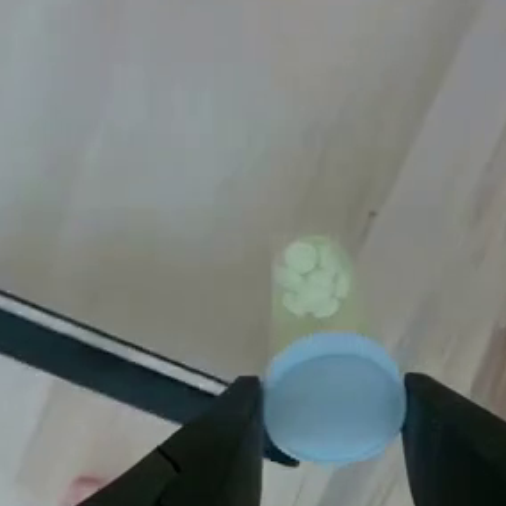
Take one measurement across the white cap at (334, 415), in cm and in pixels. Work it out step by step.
Physical size ≈ 2.4 cm
Edges: (334, 332), (334, 462)
Apparent size = 462 - 332 = 130 px
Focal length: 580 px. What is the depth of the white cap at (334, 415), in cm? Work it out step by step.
Depth = focal length · physical size / apparent size = 580 · 2.4 / 130 = 10.7 cm
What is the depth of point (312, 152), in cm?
16.5
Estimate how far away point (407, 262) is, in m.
0.322
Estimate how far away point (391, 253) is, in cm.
32.1
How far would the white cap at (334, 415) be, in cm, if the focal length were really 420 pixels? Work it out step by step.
Depth = focal length · physical size / apparent size = 420 · 2.4 / 130 = 7.8 cm
